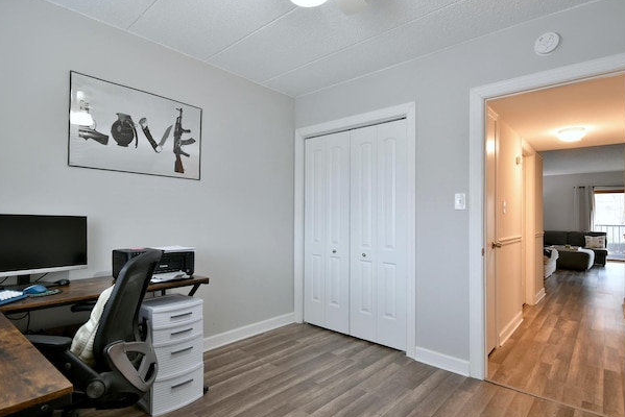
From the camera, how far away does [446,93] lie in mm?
2842

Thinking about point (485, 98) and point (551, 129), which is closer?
point (485, 98)

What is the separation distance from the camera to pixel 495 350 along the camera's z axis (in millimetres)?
3194

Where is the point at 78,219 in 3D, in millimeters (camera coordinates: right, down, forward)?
(-1547, 73, 2294)

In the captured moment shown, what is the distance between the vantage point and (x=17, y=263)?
2.04 m

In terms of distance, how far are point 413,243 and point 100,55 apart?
285 centimetres

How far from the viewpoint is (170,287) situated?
2313mm

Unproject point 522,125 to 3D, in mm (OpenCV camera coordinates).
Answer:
(2349, -928, 3873)

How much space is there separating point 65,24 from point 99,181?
1.09 m

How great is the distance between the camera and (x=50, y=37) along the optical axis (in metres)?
2.32

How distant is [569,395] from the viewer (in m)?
2.38

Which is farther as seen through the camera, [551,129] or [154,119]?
[551,129]

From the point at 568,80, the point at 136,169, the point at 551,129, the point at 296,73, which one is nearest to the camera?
the point at 568,80

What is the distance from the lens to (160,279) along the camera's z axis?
2.33 metres

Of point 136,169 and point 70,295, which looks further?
point 136,169

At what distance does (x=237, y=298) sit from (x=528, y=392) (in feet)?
8.14

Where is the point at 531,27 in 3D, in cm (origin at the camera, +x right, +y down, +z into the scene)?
(153, -126, 241)

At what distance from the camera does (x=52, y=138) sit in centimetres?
234

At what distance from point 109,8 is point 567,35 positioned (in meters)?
3.08

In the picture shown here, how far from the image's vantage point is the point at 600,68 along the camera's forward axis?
2.15 m

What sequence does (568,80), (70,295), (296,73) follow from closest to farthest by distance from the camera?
(70,295) → (568,80) → (296,73)

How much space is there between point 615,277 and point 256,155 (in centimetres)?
790

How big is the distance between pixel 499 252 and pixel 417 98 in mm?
1697
